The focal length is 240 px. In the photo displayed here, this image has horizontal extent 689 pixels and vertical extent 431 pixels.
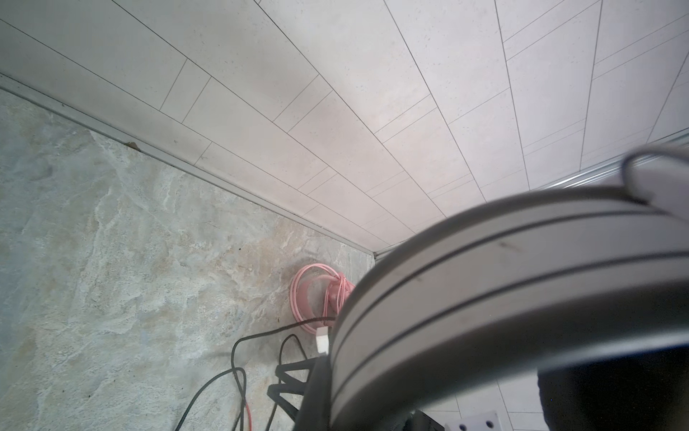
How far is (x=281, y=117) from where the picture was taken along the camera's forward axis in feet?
1.577

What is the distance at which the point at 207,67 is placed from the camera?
390 mm

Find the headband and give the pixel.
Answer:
(485, 283)

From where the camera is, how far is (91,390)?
30.9 centimetres

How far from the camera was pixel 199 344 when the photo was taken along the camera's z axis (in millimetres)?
422

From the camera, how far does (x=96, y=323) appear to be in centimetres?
33.5

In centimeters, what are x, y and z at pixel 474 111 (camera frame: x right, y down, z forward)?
(29.6, -23.0, 50.1)

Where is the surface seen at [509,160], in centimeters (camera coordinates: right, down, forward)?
(47.5, -17.2, 64.5)

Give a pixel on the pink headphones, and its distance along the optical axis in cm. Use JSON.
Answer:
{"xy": [317, 295], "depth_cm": 69.3}

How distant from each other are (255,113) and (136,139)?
0.234 meters

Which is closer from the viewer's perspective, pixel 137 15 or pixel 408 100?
pixel 137 15

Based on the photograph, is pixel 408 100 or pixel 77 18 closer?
pixel 77 18

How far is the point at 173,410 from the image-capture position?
14.34 inches

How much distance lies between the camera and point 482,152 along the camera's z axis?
60.8cm

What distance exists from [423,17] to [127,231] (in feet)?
1.842

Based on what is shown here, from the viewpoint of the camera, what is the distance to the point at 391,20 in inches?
14.02

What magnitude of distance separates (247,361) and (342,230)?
52.9 cm

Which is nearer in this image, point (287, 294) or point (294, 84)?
point (294, 84)

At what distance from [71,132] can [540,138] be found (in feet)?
3.113
